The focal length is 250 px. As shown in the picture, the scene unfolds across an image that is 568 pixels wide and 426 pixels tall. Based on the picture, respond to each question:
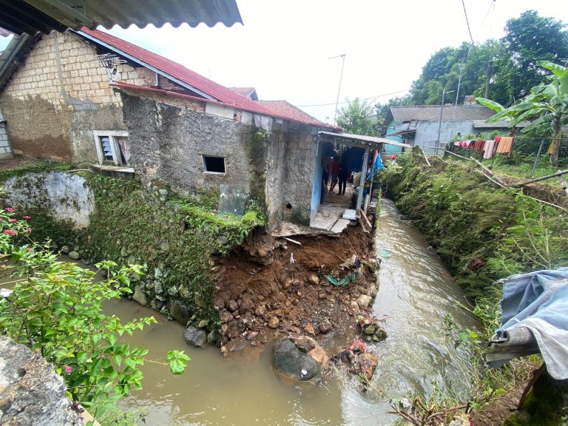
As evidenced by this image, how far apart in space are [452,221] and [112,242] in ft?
38.7

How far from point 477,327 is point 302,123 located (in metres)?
7.15

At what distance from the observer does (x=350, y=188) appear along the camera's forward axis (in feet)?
37.5

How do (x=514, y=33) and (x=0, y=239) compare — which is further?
(x=514, y=33)

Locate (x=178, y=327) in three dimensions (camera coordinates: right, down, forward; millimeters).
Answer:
(-2457, 2664, 5898)

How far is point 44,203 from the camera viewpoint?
8070 millimetres

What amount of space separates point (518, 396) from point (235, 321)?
15.8 ft

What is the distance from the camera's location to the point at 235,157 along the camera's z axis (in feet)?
18.9

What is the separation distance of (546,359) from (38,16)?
203 inches

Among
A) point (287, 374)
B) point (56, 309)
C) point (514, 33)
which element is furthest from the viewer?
point (514, 33)

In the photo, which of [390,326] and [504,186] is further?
[504,186]

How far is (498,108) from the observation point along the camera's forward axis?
11.9 metres

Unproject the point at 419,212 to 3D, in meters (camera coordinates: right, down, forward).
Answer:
(6.91, -0.02, 12.89)

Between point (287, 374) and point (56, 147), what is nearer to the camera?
point (287, 374)

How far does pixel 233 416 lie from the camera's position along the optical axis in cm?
454

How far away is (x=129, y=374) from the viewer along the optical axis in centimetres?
186

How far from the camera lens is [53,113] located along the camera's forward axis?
28.5 feet

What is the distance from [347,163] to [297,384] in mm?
7671

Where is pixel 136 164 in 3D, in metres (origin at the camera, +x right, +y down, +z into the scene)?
(-3.75, -1.23, 6.43)

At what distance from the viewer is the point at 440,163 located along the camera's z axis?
14531 mm

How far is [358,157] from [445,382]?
7.37m

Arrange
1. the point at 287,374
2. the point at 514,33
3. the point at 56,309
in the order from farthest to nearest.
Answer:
the point at 514,33 → the point at 287,374 → the point at 56,309

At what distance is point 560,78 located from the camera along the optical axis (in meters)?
8.20
